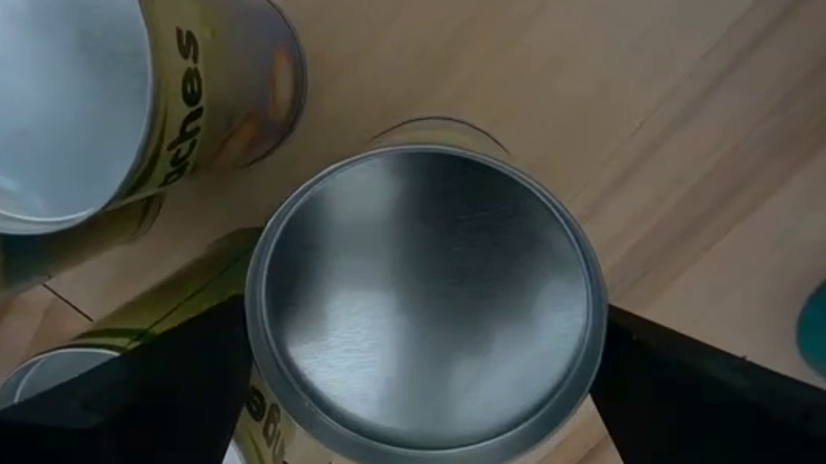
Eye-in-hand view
Prompt: What is the current distance between the fingertips and the can at pixel x=94, y=75 in cm?
Response: Approximately 8.1 cm

